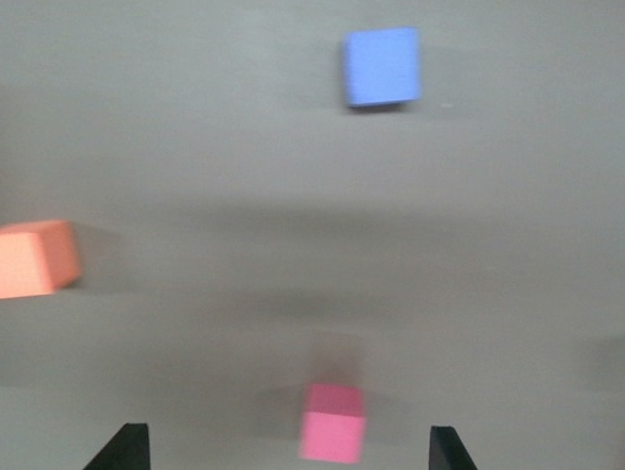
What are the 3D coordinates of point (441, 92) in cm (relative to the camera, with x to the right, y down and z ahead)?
(12.8, -14.1, 47.4)

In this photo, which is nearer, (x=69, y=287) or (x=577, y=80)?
(x=577, y=80)

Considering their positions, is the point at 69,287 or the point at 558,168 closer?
the point at 558,168

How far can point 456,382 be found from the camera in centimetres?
54.6

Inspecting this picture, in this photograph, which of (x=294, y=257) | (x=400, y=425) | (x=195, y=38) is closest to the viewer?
(x=195, y=38)

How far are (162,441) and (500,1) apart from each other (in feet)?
1.979

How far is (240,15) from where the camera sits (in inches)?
18.10

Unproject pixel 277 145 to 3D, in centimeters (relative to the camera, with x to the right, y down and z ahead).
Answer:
(-3.5, -9.0, 48.7)

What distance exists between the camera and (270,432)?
56.2cm

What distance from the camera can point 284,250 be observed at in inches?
20.13

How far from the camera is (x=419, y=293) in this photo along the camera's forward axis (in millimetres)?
521

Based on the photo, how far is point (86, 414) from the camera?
55.8 cm

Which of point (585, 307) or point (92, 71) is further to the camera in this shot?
point (585, 307)

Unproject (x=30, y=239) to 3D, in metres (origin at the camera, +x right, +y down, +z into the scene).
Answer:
(-0.263, 0.005, 0.444)

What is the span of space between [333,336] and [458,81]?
0.979 feet

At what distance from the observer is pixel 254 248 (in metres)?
0.511

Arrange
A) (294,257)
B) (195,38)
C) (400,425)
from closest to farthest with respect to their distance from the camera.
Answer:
(195,38) → (294,257) → (400,425)

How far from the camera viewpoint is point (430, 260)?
20.19 inches

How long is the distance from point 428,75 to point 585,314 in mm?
319

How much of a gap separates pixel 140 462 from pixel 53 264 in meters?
0.389

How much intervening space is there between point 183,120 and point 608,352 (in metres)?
0.538

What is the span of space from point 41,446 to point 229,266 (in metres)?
0.332

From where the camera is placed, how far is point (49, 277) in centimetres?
46.4
